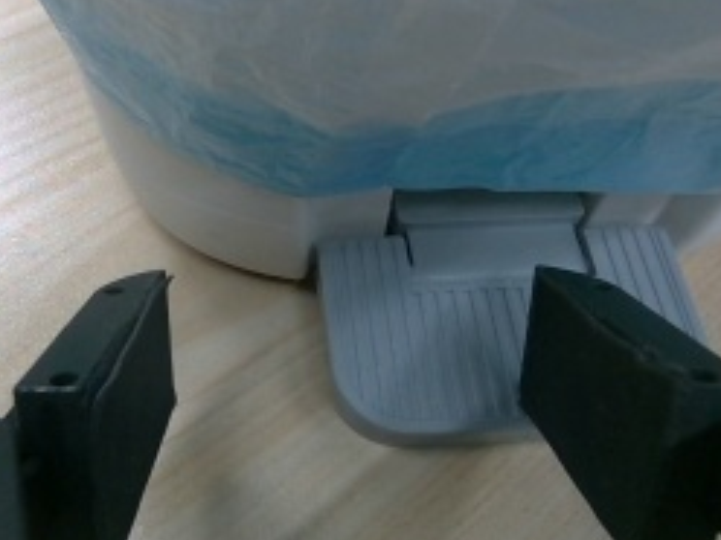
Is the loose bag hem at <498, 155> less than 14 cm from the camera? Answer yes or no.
yes
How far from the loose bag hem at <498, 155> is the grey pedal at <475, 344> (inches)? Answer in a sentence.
The grey pedal at <475, 344> and the loose bag hem at <498, 155> are 1.5 in apart.
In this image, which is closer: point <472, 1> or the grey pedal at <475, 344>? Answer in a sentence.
Checking point <472, 1> against the grey pedal at <475, 344>, the one with less depth is point <472, 1>.
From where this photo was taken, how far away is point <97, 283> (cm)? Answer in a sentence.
The depth of point <97, 283> is 13.1 cm.
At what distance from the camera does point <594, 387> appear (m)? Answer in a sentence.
Seen from the camera, point <594, 387> lies at a depth of 0.082 m.
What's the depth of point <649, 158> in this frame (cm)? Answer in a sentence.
In this image, the depth of point <649, 158> is roughly 10.4 cm.
